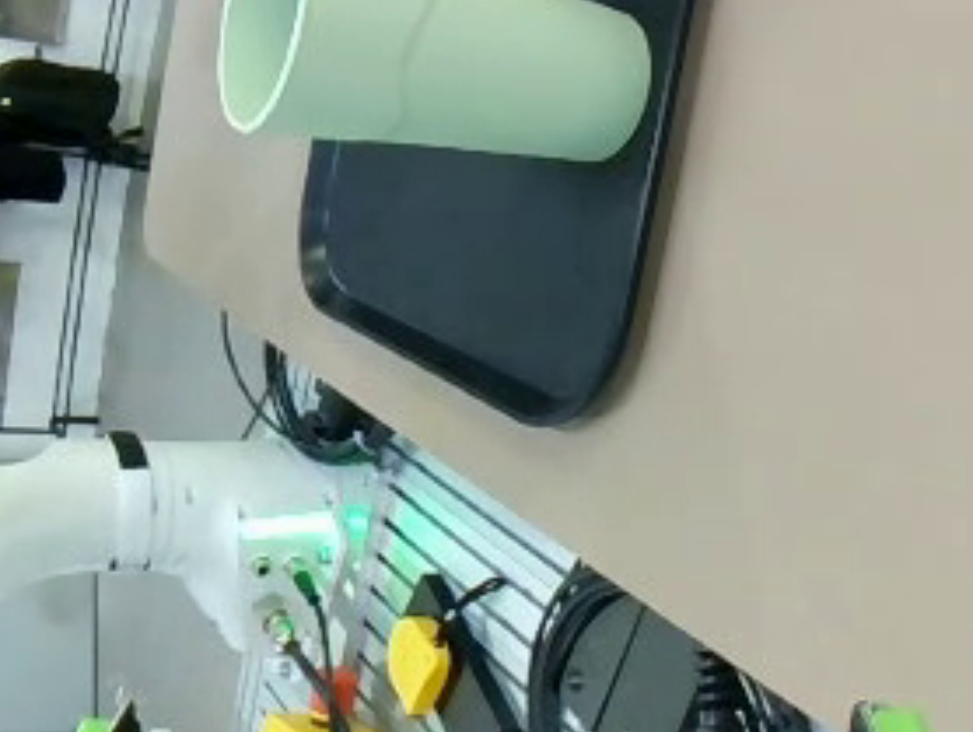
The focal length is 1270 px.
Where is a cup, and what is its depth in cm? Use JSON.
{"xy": [365, 33], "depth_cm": 43.1}
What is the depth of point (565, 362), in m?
0.551
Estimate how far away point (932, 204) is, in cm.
38.2
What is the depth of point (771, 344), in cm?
44.3
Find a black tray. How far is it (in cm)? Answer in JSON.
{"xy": [488, 264], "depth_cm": 61.0}
